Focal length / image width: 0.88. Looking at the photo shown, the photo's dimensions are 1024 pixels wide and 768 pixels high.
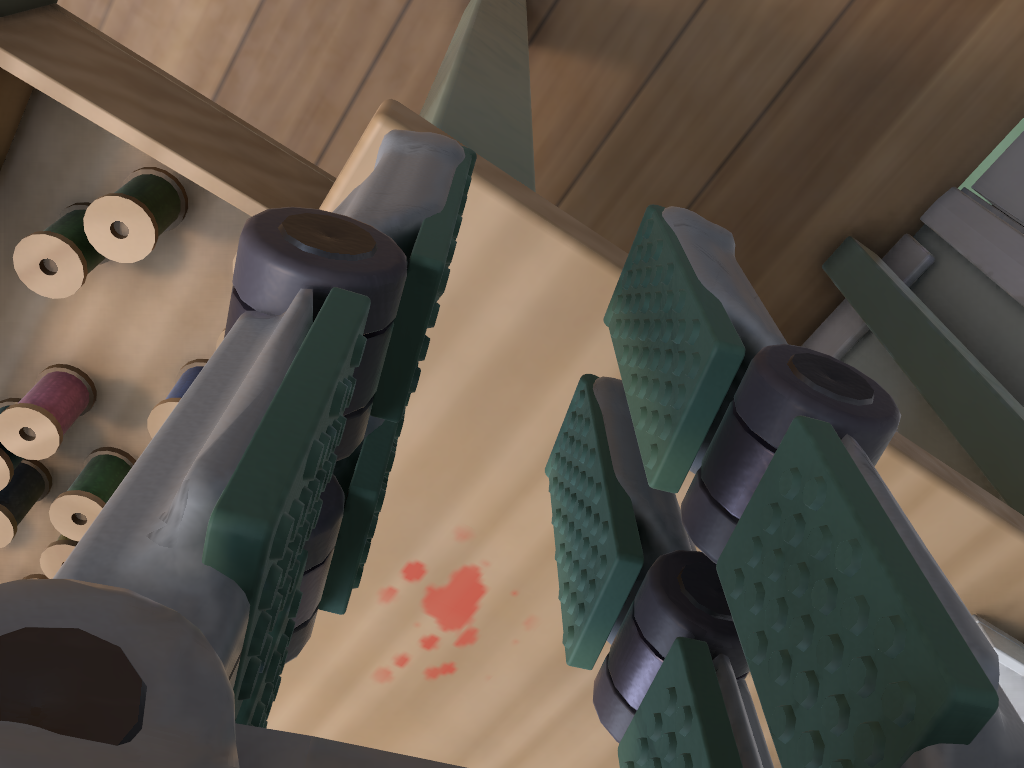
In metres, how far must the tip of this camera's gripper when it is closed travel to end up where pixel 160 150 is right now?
0.269

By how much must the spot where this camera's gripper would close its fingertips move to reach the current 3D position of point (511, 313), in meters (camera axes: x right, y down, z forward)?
(0.000, -0.024, 0.186)

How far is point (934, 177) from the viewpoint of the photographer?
3.442ft

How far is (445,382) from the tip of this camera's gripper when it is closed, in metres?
0.201

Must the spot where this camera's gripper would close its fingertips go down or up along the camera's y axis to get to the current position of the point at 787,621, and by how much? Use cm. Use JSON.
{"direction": "down", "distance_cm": 2.2}

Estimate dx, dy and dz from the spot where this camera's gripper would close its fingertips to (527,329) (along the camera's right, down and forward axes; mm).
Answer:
(5, -18, 189)

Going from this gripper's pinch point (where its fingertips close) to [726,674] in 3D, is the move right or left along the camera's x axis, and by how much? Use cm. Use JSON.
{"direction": "right", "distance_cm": 2.3}

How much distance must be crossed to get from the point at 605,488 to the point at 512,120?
349 millimetres

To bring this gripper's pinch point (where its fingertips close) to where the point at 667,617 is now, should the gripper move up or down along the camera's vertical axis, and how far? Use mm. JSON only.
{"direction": "down", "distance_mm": 27}

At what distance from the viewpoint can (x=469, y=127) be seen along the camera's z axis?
37.9 centimetres

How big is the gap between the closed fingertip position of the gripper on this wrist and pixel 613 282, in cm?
18.6

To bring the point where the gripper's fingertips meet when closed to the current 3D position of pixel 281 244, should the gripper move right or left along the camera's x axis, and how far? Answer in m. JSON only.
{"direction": "left", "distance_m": 0.021}

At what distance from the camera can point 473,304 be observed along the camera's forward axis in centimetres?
31.3

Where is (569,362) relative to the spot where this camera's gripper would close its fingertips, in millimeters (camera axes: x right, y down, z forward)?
(20, -7, 195)

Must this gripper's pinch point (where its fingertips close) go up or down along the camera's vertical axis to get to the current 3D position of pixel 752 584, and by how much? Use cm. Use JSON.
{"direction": "down", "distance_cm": 2.0}

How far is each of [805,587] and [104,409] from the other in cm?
46.8

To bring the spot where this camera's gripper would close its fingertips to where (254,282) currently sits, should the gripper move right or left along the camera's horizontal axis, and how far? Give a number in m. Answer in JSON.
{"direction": "left", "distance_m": 0.023}

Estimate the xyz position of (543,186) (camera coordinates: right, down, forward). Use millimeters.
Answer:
(37, -230, 1058)

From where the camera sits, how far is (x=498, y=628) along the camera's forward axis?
0.386m

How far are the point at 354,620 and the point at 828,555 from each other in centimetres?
33.5
